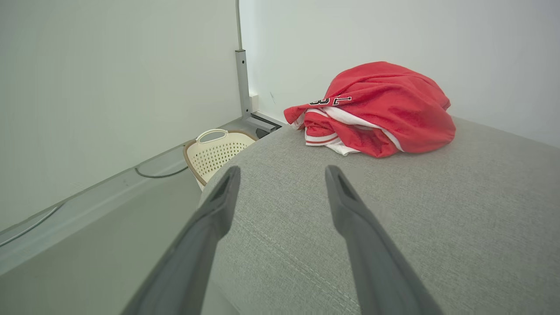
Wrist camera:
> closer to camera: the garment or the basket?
The garment is closest.
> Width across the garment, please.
It's about 26.6 centimetres across.
